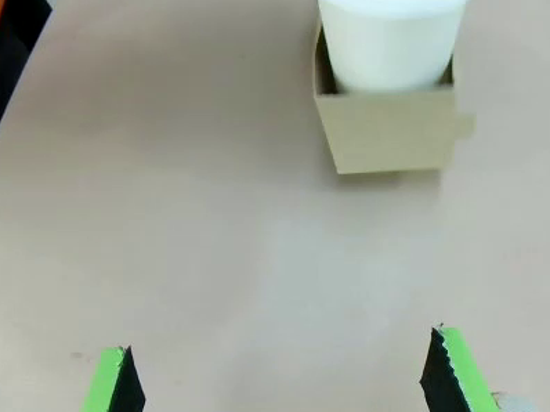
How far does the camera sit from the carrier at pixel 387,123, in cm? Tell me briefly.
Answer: Seen from the camera, the carrier at pixel 387,123 lies at a depth of 31.1 centimetres.
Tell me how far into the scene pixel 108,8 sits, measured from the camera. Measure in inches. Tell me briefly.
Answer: From where the picture was taken, pixel 108,8 is about 18.8 inches away.
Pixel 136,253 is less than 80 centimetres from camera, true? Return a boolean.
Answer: true
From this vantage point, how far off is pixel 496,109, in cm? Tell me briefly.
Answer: Relative to the camera, pixel 496,109 sits at a depth of 39.3 centimetres.
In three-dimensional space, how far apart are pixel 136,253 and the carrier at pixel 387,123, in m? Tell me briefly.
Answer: distance from pixel 136,253 to the carrier at pixel 387,123 is roughly 0.228 metres
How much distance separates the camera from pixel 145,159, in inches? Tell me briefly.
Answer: Measured from the camera, pixel 145,159 is 16.7 inches away.
